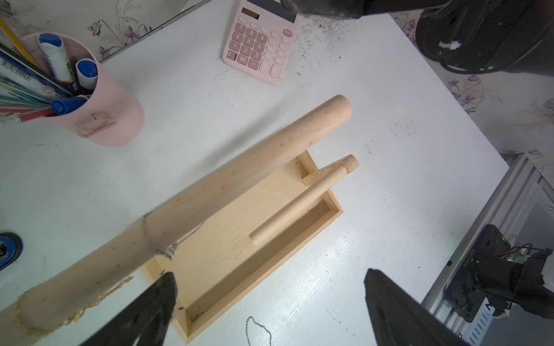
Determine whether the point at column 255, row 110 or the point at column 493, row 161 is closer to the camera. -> The point at column 255, row 110
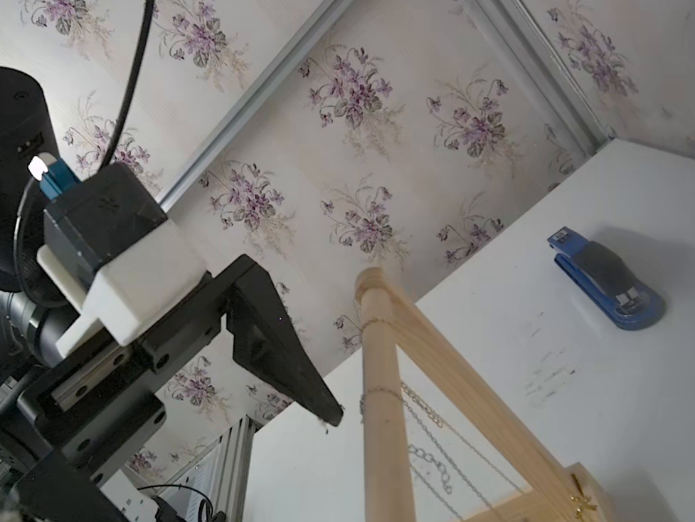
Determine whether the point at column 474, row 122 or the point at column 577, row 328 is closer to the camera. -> The point at column 577, row 328
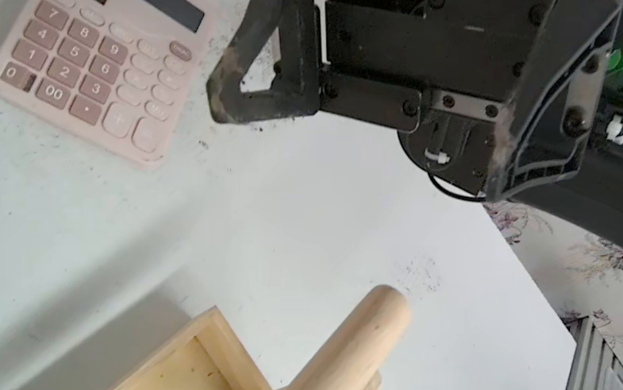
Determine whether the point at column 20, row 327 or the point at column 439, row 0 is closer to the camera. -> The point at column 439, row 0
